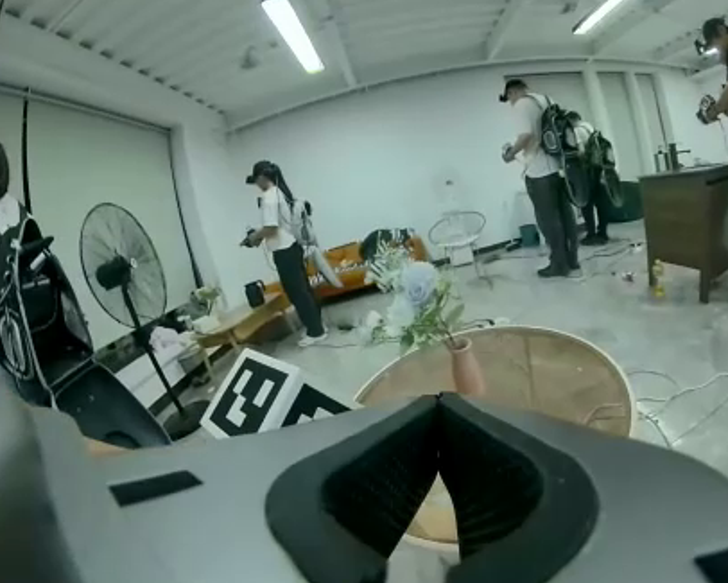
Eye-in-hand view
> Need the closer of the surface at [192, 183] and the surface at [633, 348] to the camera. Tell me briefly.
The surface at [633, 348] is closer to the camera.
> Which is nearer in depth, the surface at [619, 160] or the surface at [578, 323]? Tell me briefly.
The surface at [578, 323] is closer to the camera.
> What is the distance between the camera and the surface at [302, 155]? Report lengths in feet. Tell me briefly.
The depth is 10.9 feet.
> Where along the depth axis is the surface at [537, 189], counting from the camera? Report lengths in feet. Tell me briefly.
5.7 feet, roughly.
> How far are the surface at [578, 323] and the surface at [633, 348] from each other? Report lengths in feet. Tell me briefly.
The distance is about 1.2 feet.
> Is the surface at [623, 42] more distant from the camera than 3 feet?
Yes
